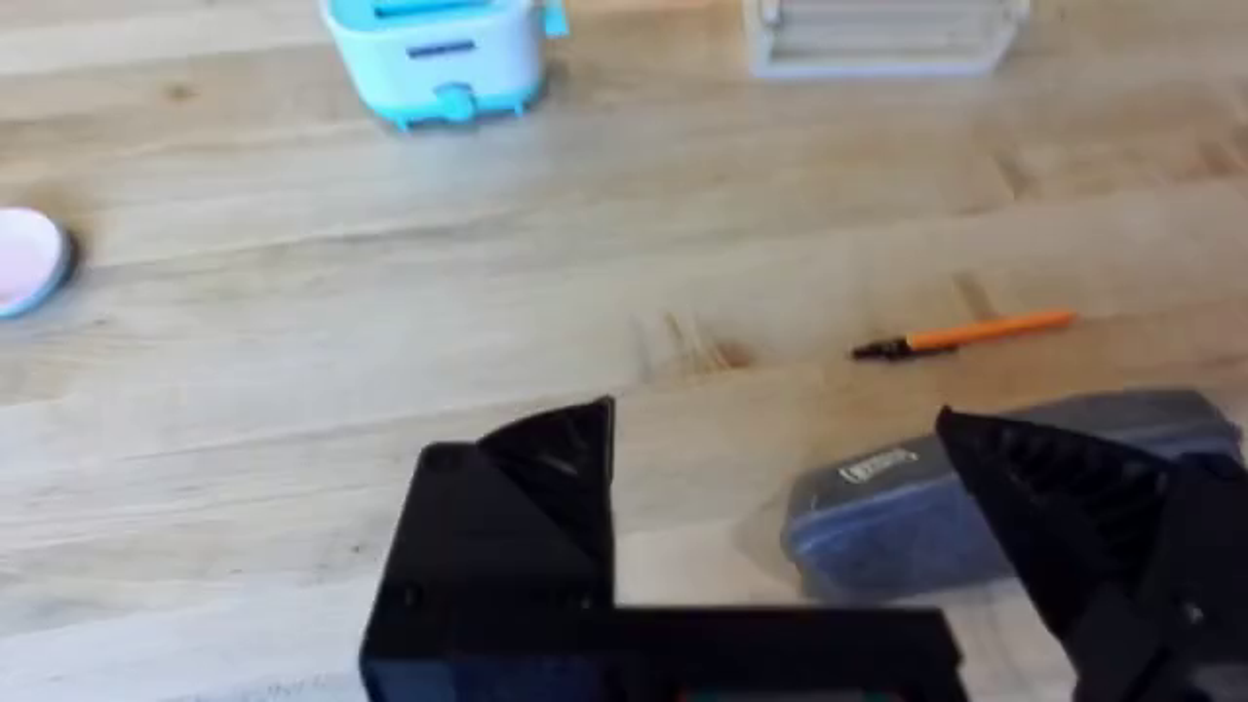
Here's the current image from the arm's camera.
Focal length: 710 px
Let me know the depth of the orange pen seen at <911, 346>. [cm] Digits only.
44.2
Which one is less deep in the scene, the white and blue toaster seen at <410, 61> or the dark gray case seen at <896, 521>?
dark gray case
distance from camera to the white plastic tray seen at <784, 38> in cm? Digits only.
53.9
